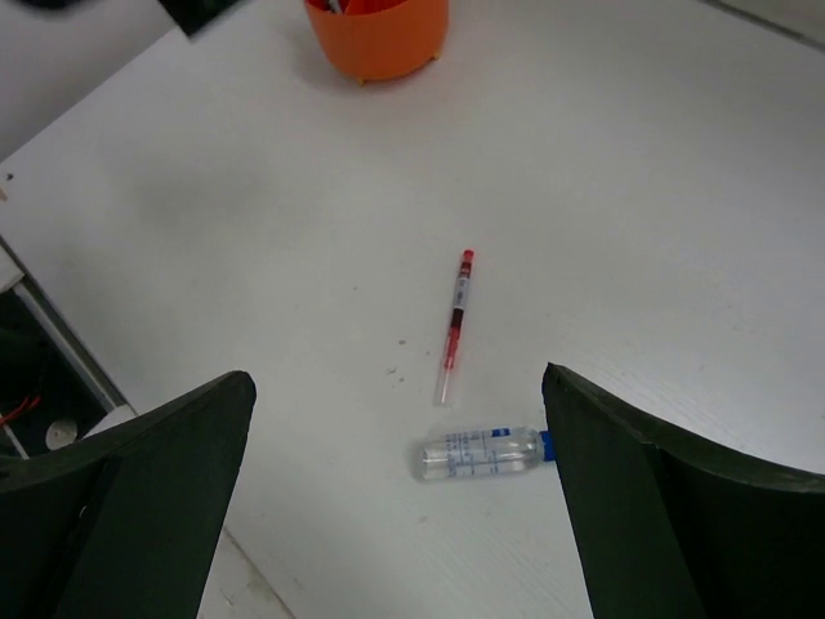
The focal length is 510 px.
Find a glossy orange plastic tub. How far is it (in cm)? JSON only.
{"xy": [382, 39], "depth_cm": 49.1}
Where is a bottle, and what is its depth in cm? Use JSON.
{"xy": [503, 450], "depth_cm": 36.8}
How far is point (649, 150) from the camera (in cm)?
47.8
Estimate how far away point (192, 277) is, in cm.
49.9
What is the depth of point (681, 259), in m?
0.432
